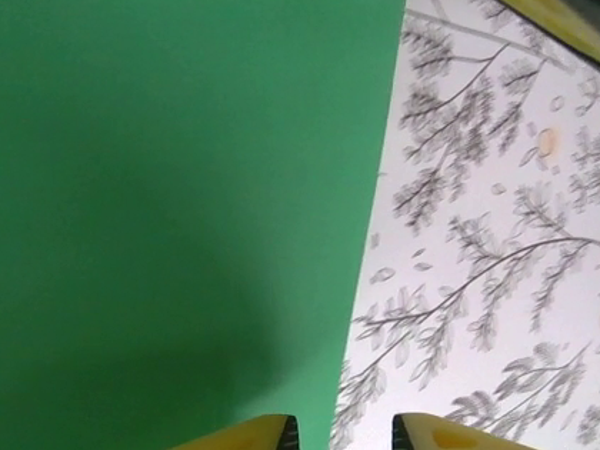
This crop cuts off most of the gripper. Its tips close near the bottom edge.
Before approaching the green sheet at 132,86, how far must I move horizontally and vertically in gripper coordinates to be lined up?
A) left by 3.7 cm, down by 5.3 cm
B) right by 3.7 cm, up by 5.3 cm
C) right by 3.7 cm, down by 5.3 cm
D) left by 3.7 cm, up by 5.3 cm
D)
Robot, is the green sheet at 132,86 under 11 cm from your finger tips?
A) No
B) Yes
B)
